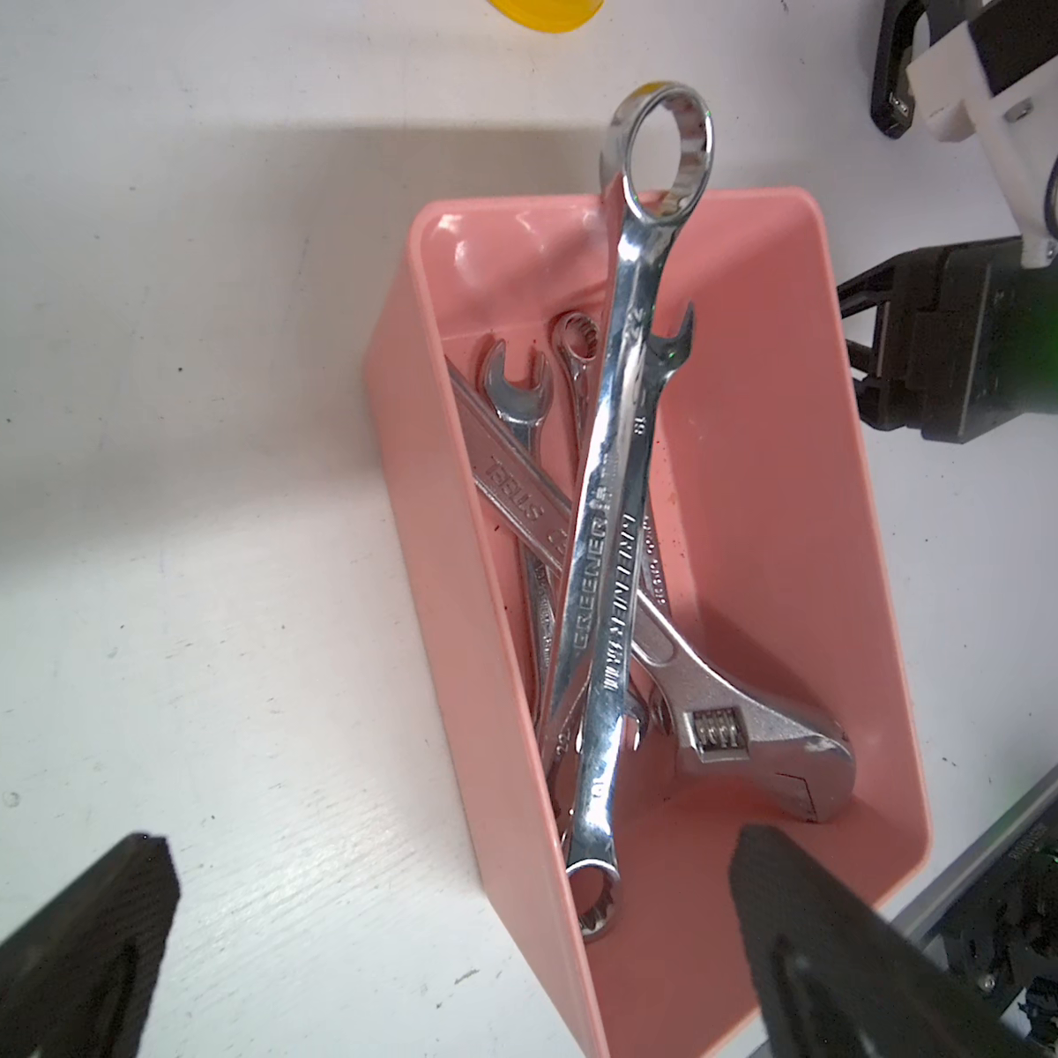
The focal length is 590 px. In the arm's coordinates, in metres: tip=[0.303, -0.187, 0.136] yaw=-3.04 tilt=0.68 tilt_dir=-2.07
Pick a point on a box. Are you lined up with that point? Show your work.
Box: pixel (784, 458)
Spot straight below the gripper: (312, 698)
Offset right in the picture ≈ 0.175 m
Offset up in the picture ≈ 0.084 m
Picture right, in the arm's axes = (cos(yaw), sin(yaw)) = (cos(-3.04), sin(-3.04)) = (-0.995, -0.101)
Picture up, in the arm's axes = (-sin(yaw), cos(yaw)) = (0.101, -0.995)
Move = offset right × picture right + offset up × picture up = 0.175 × (-0.995, -0.101) + 0.084 × (0.101, -0.995) = (-0.166, -0.101) m
New position = tip + move = (0.303, -0.187) + (-0.166, -0.101) = (0.137, -0.288) m
Length of the move = √((-0.166)² + (-0.101)²) = 0.194 m
Lined up (within 0.02 m)? 0.194 ≥ 0.02, so no
